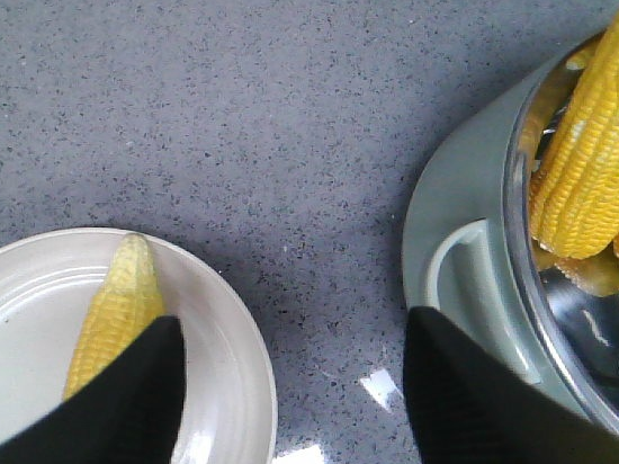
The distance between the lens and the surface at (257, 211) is 366 mm.
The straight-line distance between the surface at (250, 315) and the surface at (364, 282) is 87 mm.
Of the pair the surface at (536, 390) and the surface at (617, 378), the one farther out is the surface at (617, 378).
